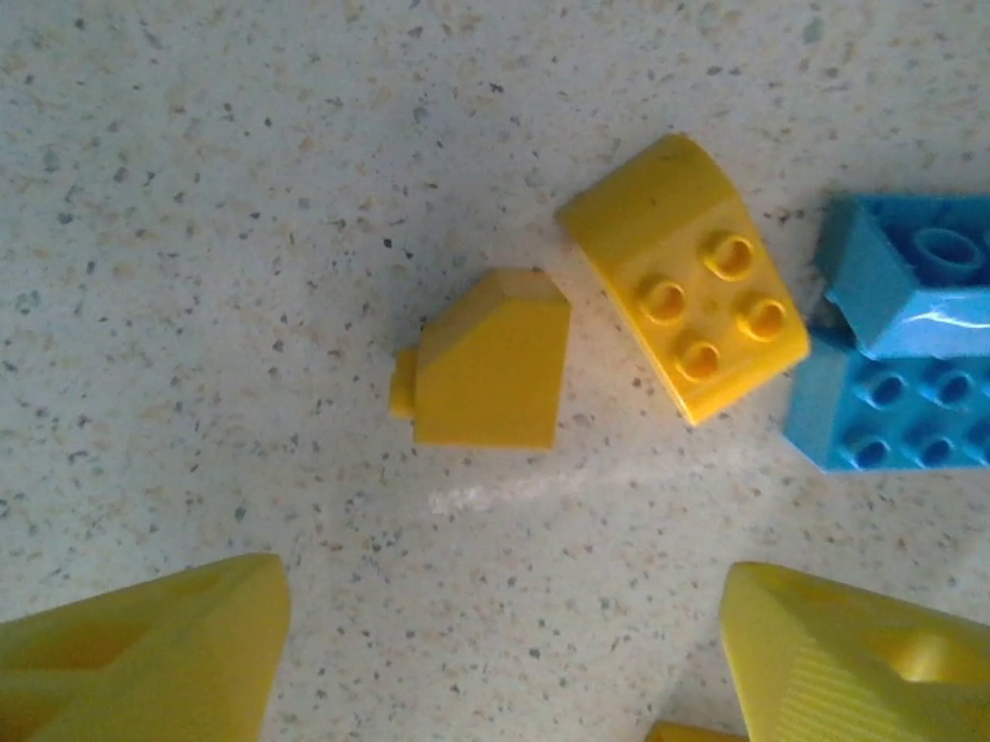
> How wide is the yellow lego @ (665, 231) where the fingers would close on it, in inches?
about 1.2 inches
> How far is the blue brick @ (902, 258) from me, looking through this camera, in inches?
about 4.7 inches
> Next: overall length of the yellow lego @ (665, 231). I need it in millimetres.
about 59 millimetres
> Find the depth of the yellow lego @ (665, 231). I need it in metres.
about 0.123 metres
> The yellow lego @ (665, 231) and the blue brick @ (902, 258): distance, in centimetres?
about 4.7 centimetres
